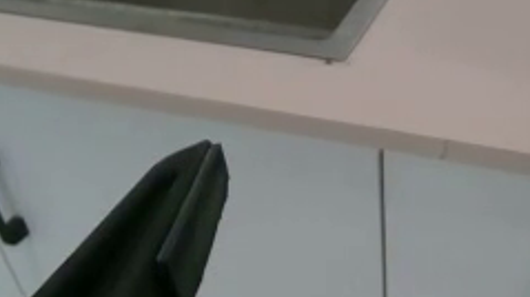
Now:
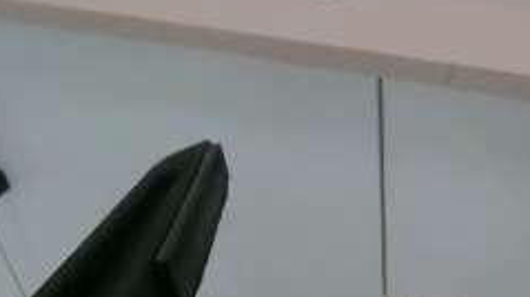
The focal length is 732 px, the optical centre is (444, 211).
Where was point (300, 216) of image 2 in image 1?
[305, 266]
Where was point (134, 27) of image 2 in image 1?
[151, 100]
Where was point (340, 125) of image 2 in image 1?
[344, 188]
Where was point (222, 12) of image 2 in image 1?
[234, 84]
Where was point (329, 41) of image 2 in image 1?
[334, 116]
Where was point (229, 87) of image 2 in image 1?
[239, 152]
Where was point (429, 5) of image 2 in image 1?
[427, 76]
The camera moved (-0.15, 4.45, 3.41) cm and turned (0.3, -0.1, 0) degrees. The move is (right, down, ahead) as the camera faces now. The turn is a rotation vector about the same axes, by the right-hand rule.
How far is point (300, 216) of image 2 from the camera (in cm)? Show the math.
Same point in image 1: (305, 266)
Lens distortion: small
With the camera's turn undone = (305, 266) rotated by (-0.3, 0.1, 0) degrees = (306, 270)
Shift in y = 270 − 216 = 54 px
Pixels from centre = 270 − 211 = 59 px
Depth = (focal length × move down − pixels from centre × move ahead) ÷ shift = (732 × 4.45 − 59 × 3.41) ÷ 54 = (3257.4 − 201.19) ÷ 54 = 3056.21 ÷ 54 = 56.6 cm
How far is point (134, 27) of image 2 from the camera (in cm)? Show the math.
Same point in image 1: (151, 100)
Lens distortion: small
With the camera's turn undone = (151, 100) rotated by (-0.3, 0.1, 0) degrees = (153, 104)
Shift in y = 104 − 27 = 77 px
Pixels from centre = 104 − 211 = -107 px
Depth = (focal length × move down − pixels from centre × move ahead) ÷ shift = (732 × 4.45 − (-107) × 3.41) ÷ 77 = (3257.4 − (-364.87)) ÷ 77 = 3622.27 ÷ 77 = 47.0 cm
